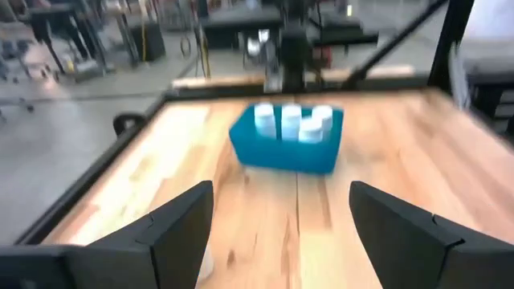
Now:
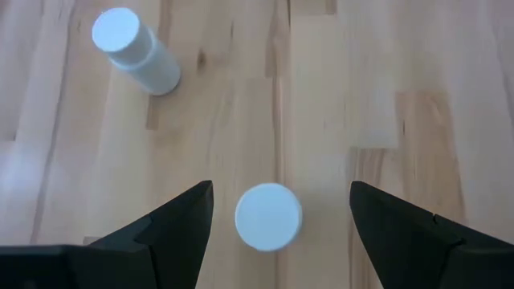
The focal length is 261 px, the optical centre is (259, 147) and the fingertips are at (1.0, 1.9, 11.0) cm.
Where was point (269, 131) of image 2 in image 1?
out of view
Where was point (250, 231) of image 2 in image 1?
out of view
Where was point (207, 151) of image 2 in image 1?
out of view
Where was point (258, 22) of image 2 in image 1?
[275, 232]
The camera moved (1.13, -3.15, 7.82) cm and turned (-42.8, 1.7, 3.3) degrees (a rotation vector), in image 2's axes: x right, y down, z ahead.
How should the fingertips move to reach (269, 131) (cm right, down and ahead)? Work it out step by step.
In image 1: out of view, so can't triangulate
Depth by eye ≈ 23.0 cm
Right of the camera = (x - centre x) * depth / focal length = (269 - 259) * 23.0 / 261 = 0.9 cm
Down from the camera = (y - centre y) * depth / focal length = (131 - 147) * 23.0 / 261 = -1.4 cm
From the fingertips = (right, down, depth) - fingertips = (0.9, -1.4, 23.0) - (1.0, 1.9, 11.0) = (-0.1, -3.3, 12.0) cm
Is that point where the fingertips would close? no
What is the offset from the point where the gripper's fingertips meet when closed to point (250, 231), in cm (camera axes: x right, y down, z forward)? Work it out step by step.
In image 1: out of view, so can't triangulate
Depth by eye ≈ 15.0 cm
Right of the camera = (x - centre x) * depth / focal length = (250 - 259) * 15.0 / 261 = -0.5 cm
Down from the camera = (y - centre y) * depth / focal length = (231 - 147) * 15.0 / 261 = 4.8 cm
From the fingertips = (right, down, depth) - fingertips = (-0.5, 4.8, 15.0) - (1.0, 1.9, 11.0) = (-1.5, 2.9, 4.0) cm
Is that point where the fingertips would close? no
